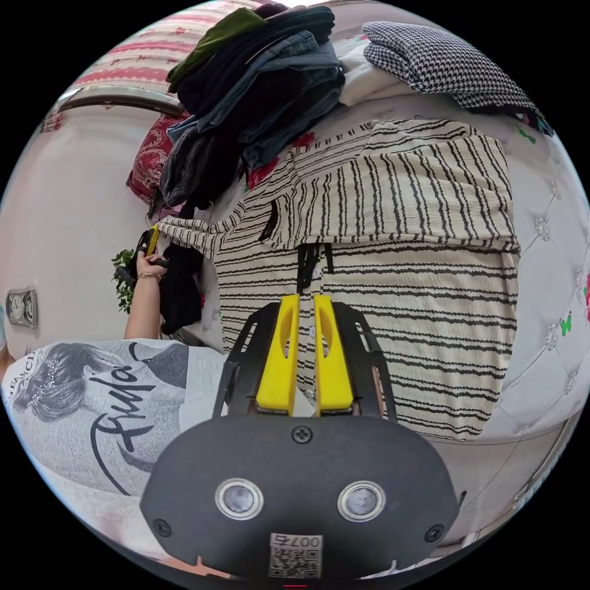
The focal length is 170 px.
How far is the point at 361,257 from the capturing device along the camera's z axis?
0.216m

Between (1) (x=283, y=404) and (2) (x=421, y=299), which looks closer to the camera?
(1) (x=283, y=404)

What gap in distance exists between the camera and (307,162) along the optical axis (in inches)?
11.50

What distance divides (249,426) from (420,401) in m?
0.210

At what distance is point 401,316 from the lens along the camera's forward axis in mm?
180

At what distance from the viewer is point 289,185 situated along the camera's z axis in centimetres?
32.1

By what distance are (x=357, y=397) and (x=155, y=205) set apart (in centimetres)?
138.7

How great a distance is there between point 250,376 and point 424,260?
0.207 m

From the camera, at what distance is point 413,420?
0.504ft

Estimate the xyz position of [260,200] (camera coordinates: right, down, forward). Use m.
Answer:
(-0.092, -0.253, 0.383)

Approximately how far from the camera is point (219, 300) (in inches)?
19.08

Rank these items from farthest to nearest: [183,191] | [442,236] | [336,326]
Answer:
[183,191] → [442,236] → [336,326]

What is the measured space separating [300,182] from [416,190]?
224 millimetres

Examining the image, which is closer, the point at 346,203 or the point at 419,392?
the point at 419,392

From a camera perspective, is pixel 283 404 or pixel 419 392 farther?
pixel 419 392

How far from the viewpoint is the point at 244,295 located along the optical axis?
1.272 ft

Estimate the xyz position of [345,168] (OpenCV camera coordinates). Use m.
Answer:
(0.077, -0.217, 0.225)

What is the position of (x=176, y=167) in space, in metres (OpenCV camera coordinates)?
(-0.405, -0.444, 0.380)

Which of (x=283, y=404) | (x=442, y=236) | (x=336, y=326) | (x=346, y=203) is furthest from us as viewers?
(x=346, y=203)

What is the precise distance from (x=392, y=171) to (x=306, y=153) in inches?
8.43

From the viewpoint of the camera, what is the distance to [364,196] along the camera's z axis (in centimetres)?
20.5

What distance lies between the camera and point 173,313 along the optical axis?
55.9 centimetres
